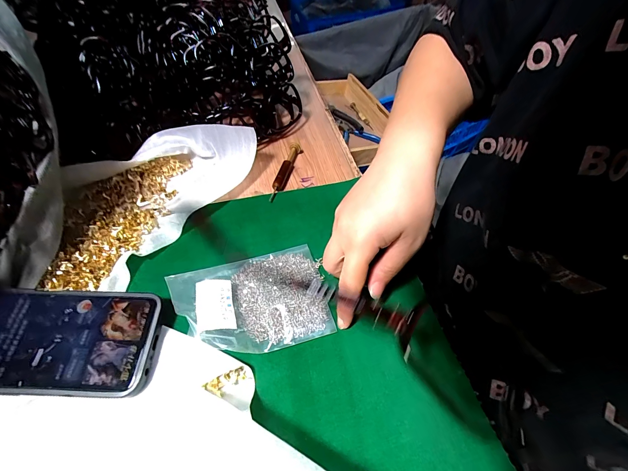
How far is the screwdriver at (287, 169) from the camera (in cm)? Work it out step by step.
Edge pixels: (297, 144), (271, 202)
Actual size across the view ≈ 8.0 cm
Size in the image = √((297 − 271)² + (202 − 144)²) = 64 px
Focal length ≈ 290 px
Distance = focal length × actual size ÷ size in the image = 290 × 8.0 ÷ 64 = 36.2 cm
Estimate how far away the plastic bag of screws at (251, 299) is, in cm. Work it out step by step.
Edge pixels: (174, 309), (319, 275)
Actual size across the view ≈ 13.2 cm
Size in the image = √((319 − 174)² + (309 − 275)²) = 149 px
Distance = focal length × actual size ÷ size in the image = 290 × 13.2 ÷ 149 = 25.7 cm
